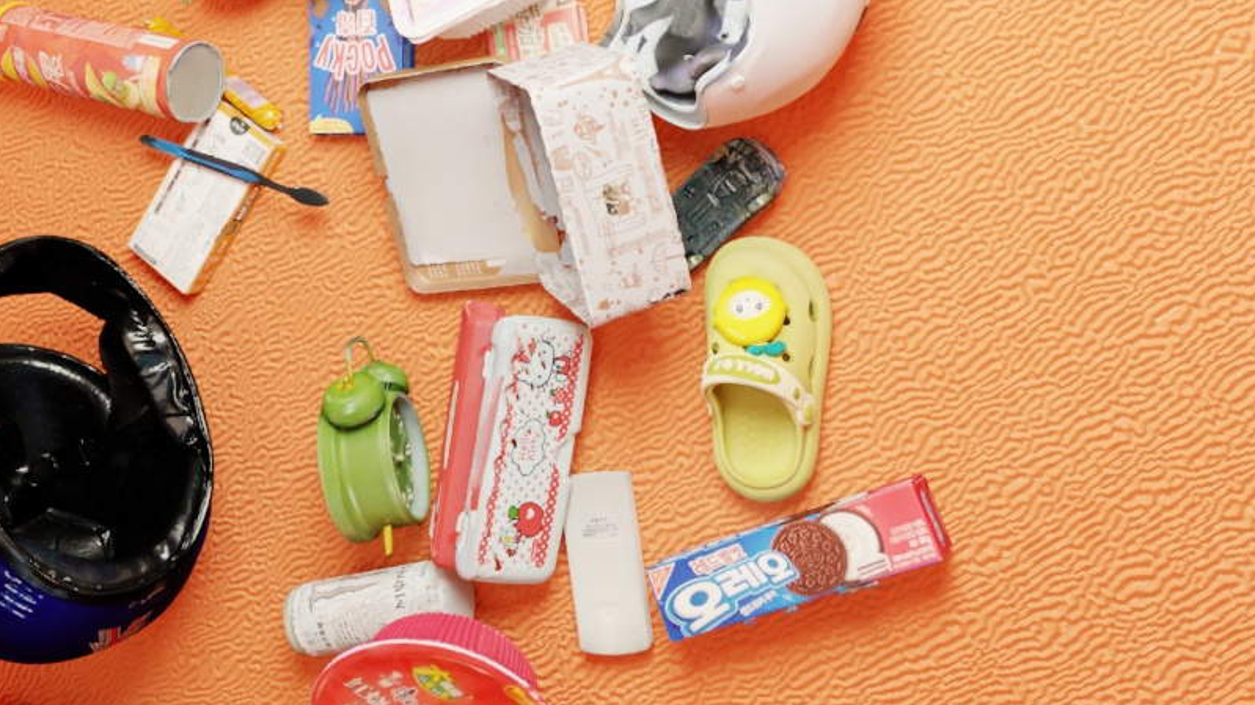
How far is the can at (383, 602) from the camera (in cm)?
113.6
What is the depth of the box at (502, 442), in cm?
109.0
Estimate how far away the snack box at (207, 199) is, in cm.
121.3
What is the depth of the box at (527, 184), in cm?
104.9
